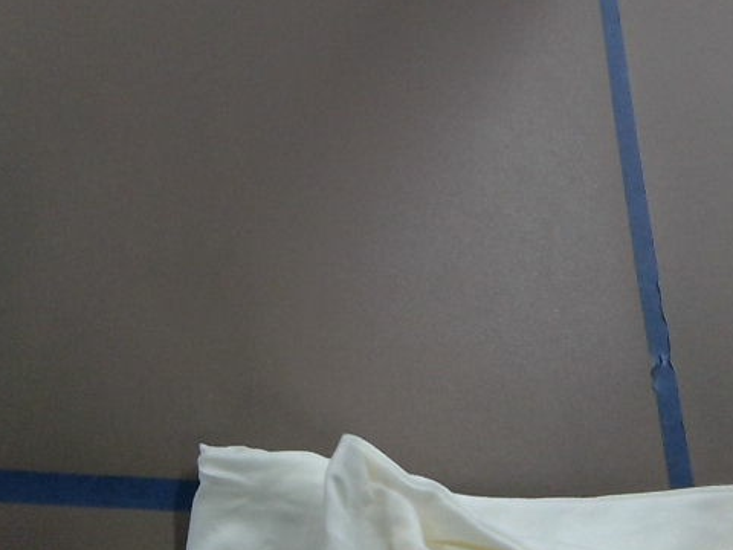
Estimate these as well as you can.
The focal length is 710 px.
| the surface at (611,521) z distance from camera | 244 millimeters |
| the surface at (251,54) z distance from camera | 313 millimeters |
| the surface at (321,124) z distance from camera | 303 millimeters |
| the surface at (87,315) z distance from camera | 253 millimeters |
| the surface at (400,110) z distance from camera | 313 millimeters |
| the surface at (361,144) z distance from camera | 302 millimeters |
